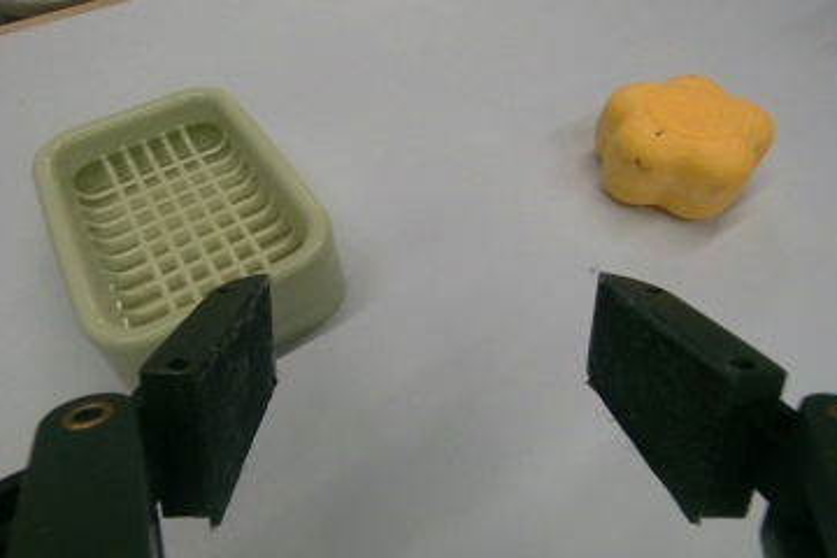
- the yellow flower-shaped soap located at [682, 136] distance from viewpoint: 189 mm
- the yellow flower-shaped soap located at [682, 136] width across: 60 mm
